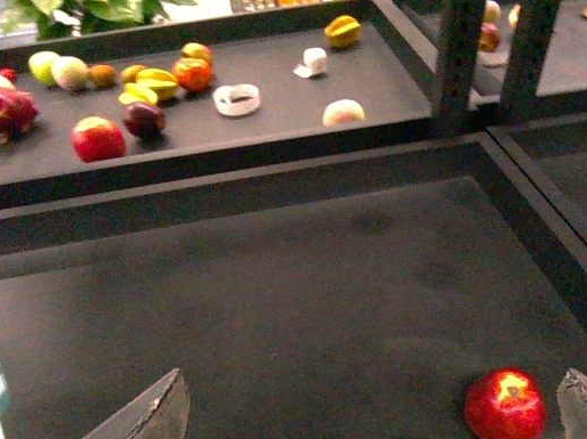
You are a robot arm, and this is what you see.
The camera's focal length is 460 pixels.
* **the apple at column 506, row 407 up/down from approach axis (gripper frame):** 25.6 centimetres down
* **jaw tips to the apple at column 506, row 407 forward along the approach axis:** 24.0 centimetres
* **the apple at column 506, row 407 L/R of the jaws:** Right
